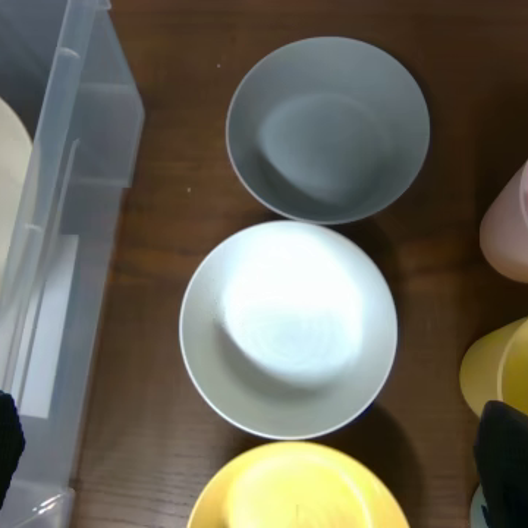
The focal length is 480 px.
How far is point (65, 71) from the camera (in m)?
0.206
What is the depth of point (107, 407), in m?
0.310
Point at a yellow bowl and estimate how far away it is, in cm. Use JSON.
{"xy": [292, 484], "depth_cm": 28.7}
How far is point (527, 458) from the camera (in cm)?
7.6
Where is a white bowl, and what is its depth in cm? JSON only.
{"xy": [289, 320], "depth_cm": 30.4}
